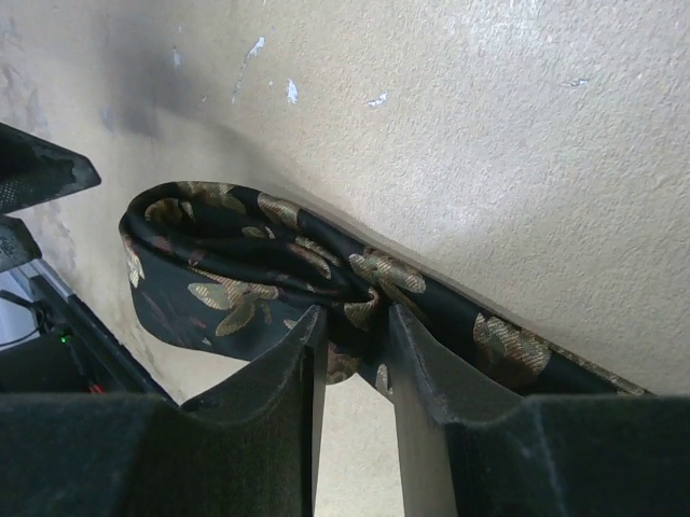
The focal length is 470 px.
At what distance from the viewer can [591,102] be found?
9.8 cm

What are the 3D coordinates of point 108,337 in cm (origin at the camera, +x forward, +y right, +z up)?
(37.5, -18.7, -6.3)

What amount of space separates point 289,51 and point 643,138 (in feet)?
0.35

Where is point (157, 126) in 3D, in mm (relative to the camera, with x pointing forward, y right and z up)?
(225, -88, 62)

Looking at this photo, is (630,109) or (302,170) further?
(302,170)

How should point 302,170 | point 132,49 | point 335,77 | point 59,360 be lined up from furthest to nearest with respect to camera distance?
point 59,360
point 132,49
point 302,170
point 335,77

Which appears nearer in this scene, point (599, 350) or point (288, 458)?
point (288, 458)

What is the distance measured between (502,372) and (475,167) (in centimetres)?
5.4

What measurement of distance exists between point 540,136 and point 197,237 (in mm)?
117

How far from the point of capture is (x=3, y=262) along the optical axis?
0.468 feet

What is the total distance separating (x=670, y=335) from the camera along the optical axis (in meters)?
0.10

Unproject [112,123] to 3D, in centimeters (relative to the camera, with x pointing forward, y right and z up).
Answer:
(25.7, -12.5, 7.3)

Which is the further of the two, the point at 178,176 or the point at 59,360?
the point at 59,360

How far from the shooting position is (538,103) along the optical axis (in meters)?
0.11

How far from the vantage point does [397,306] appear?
5.45 inches

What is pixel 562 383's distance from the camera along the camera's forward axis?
11.1 centimetres

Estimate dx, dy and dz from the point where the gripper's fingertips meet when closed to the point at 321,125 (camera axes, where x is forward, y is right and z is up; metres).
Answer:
(0.004, -0.012, 0.061)

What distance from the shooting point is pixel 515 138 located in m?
0.11

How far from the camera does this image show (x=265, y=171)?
0.590 ft

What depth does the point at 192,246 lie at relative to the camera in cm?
15.1

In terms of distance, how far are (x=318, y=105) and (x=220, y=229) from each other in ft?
0.18

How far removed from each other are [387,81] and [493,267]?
0.06 m

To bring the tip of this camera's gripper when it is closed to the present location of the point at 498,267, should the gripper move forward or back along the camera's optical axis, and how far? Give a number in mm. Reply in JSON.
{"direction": "back", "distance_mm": 24}

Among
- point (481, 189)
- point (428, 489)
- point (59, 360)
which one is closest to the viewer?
point (428, 489)

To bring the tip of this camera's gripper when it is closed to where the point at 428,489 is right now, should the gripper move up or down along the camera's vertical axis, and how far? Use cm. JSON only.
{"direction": "down", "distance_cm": 1.7}

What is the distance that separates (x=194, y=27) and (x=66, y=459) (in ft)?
0.61

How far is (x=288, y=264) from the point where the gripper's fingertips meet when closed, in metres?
0.03
